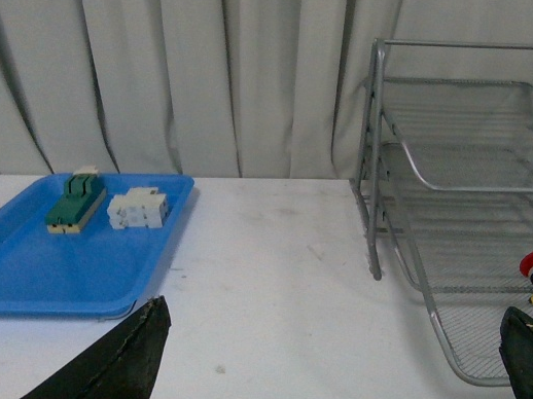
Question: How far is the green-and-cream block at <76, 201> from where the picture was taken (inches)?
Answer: 23.9 inches.

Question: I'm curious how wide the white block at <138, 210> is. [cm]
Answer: 8.1 centimetres.

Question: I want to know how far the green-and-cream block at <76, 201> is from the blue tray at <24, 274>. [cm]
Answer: 13.7 centimetres.

